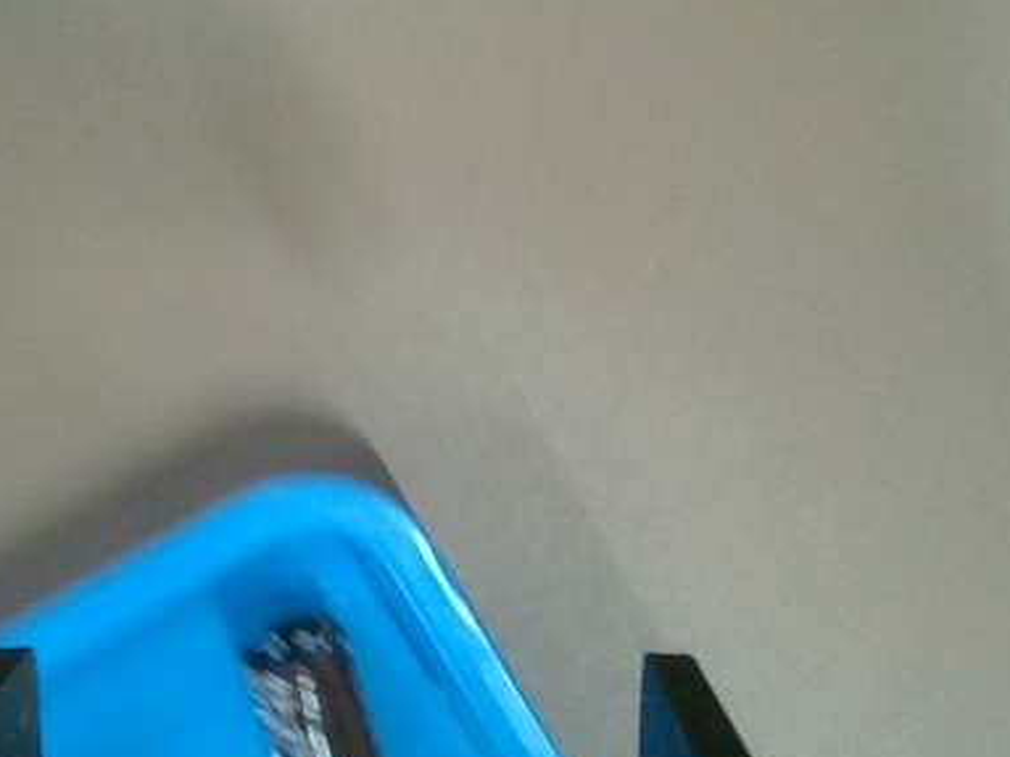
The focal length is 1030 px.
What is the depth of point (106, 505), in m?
0.290
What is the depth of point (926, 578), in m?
0.324
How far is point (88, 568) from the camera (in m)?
0.293
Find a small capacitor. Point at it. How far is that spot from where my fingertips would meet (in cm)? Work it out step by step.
Where the fingertips would meet: at (340, 708), depth ≈ 16.4 cm
Small capacitor: at (299, 668), depth ≈ 28.9 cm
Ahead = object depth - fingertip depth = 28.9 - 16.4 = 12.5 cm
Right of the fingertips ≈ -1.9 cm
Down from the fingertips ≈ 3.6 cm
Straight-line distance = √(ahead² + right² + down²) = √(12.5² + (-1.9)² + 3.6²) = 13.1 cm
